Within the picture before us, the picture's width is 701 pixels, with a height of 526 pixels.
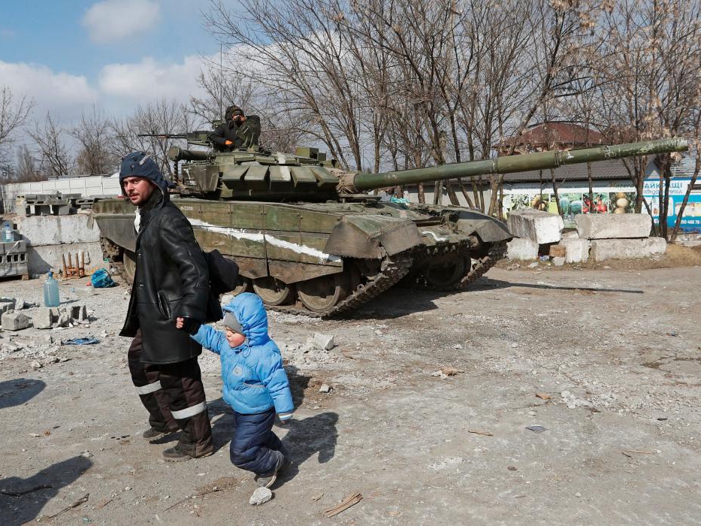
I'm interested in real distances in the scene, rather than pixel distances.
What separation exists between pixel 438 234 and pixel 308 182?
2.17m

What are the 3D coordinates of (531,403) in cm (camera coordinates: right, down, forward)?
(148, 115, 520)

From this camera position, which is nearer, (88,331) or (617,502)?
(617,502)

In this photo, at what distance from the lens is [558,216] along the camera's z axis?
1412cm

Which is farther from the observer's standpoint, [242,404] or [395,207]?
[395,207]

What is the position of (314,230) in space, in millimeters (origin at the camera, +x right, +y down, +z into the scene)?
(-491, -445, 8667)

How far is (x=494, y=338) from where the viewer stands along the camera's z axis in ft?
24.4

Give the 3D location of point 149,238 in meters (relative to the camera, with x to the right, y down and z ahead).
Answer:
(-1.24, -0.15, 3.92)

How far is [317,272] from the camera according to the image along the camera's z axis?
872 centimetres

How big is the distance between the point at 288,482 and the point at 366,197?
7169mm

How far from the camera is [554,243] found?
46.7 feet

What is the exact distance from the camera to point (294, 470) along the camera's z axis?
3961 mm

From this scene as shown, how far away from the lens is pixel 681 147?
738cm

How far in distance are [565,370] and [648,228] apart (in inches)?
389

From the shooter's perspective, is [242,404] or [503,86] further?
[503,86]

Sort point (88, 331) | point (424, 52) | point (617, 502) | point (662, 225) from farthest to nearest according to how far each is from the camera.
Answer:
1. point (662, 225)
2. point (424, 52)
3. point (88, 331)
4. point (617, 502)

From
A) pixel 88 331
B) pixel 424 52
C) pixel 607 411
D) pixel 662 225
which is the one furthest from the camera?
pixel 662 225

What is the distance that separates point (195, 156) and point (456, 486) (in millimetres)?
8511

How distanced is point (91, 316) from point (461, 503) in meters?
6.88

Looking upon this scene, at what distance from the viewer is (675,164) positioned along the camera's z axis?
18.8 m

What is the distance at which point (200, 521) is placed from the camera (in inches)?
133

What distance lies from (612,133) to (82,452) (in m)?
14.6

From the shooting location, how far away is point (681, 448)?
4250 millimetres
